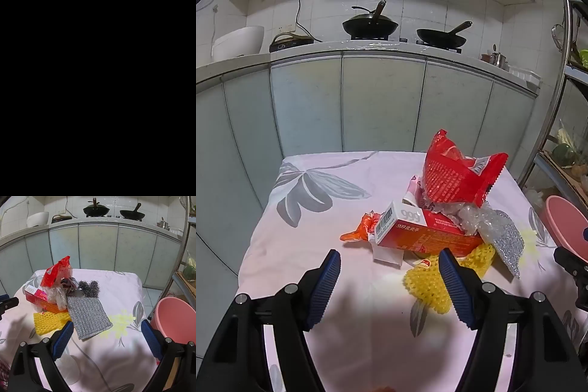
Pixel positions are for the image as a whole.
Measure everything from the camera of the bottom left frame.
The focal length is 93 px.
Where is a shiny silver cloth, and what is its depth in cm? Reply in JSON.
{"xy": [89, 315], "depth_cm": 20.7}
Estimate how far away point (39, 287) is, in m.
0.30
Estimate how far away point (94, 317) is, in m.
0.21
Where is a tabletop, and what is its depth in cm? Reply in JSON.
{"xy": [122, 354], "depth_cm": 16.6}
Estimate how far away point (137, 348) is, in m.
0.17
